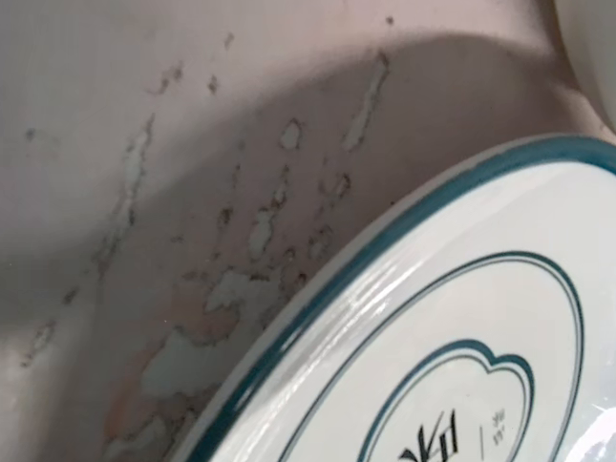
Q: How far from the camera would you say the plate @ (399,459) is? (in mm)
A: 133
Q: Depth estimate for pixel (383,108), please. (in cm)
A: 11.3
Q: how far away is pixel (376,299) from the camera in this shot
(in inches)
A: 4.2
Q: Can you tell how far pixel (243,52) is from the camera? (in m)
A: 0.091
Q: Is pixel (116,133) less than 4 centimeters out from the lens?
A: No.
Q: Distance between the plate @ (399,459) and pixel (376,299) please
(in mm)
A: 43
